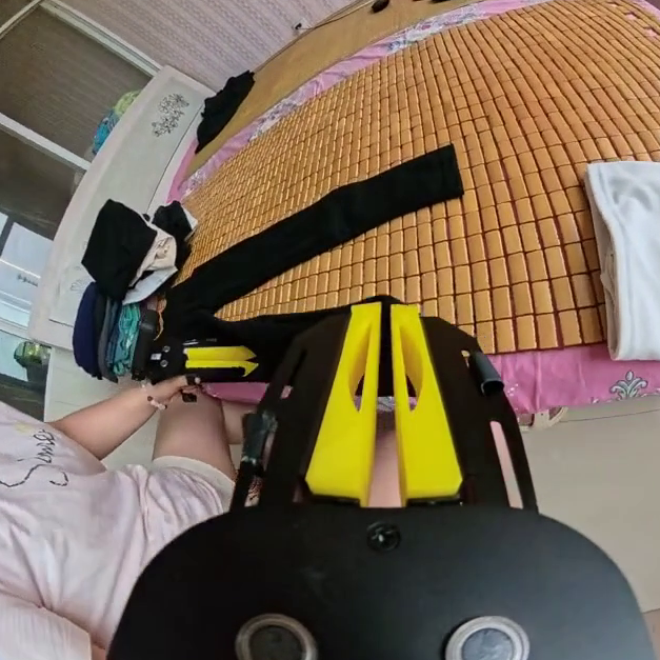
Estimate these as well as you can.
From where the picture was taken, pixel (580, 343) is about 24.2 cm away.
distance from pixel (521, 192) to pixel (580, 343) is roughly 22.3 cm
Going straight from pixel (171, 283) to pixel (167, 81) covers 160.9 cm.
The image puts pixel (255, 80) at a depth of 139.5 cm.
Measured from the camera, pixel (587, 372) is 24.1 cm away.
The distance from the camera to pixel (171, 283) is 111.5 cm.
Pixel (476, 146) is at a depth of 38.0 cm.
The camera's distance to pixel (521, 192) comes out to 31.8 cm.
